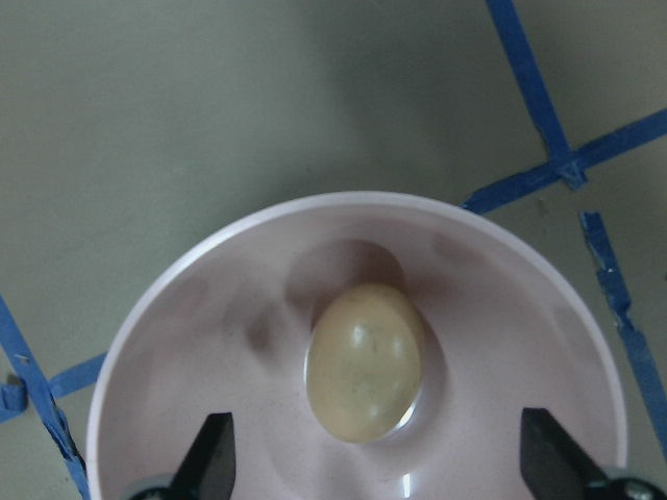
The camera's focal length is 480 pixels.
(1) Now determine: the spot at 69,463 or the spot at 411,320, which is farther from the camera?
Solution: The spot at 69,463
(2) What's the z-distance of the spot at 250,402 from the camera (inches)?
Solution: 7.6 inches
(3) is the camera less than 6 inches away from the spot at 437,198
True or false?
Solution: False
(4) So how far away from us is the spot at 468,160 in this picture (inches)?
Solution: 7.7 inches
